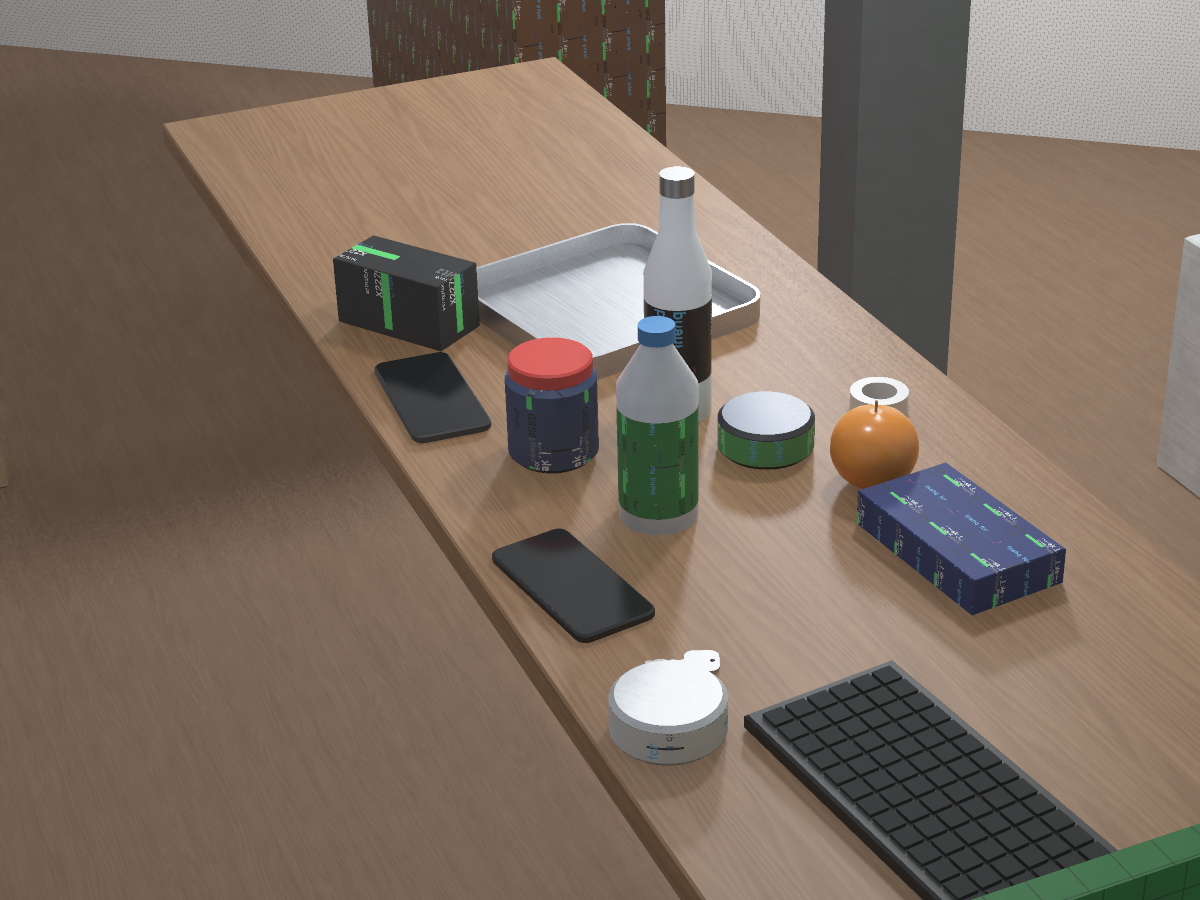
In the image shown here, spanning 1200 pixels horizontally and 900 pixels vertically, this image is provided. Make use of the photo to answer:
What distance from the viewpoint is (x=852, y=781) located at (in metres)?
1.461

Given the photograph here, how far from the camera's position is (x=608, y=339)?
2.067 m

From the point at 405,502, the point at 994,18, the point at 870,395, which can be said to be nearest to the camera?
the point at 870,395

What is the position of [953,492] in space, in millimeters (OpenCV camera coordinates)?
(288, 35, 1752)

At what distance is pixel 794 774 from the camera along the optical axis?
1491mm

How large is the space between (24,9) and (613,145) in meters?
3.189

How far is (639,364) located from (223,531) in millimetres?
1754

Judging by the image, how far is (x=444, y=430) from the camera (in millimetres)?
1911

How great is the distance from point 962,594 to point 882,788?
9.92 inches

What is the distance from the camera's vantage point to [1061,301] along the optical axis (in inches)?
155.88

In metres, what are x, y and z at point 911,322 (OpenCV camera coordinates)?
(0.471, -0.193, 3.246)

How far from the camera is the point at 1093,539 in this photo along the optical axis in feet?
5.729

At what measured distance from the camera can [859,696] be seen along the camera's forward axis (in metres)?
1.544

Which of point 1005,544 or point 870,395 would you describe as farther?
point 870,395

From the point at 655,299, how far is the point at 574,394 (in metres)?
0.120

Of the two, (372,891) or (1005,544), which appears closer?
(1005,544)

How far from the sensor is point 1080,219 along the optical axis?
427.1 cm
